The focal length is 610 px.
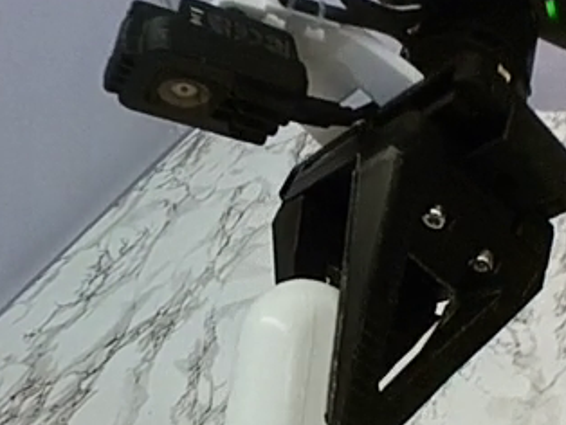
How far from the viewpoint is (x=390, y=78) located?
0.605ft

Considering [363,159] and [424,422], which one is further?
[424,422]

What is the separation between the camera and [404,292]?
0.173 meters

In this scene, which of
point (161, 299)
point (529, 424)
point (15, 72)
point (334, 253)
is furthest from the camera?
point (15, 72)

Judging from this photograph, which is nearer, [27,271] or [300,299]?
[300,299]

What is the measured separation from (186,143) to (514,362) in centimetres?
59.3

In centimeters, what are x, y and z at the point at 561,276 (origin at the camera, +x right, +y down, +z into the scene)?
(22.6, 5.1, 45.8)

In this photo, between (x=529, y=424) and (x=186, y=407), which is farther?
(x=186, y=407)

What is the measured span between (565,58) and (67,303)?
627 mm

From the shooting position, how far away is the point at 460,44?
20.4 cm

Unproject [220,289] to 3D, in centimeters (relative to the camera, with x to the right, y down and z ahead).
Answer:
(-5.9, 7.4, 58.2)

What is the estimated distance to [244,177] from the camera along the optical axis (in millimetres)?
743

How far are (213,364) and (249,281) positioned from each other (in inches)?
4.00

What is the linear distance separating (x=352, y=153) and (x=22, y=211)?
0.629 metres

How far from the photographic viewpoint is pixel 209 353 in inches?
20.26

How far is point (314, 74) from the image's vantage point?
18.5cm

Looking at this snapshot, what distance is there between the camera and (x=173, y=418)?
0.466 metres

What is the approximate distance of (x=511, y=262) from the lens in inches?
6.69

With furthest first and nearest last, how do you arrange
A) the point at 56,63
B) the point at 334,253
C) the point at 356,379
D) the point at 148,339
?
the point at 56,63, the point at 148,339, the point at 334,253, the point at 356,379

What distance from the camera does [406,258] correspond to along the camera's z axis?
0.528ft

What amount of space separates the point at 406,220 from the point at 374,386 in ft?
0.141

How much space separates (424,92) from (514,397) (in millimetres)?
292

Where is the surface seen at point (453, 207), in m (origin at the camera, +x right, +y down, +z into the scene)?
(0.047, -0.001, 0.163)
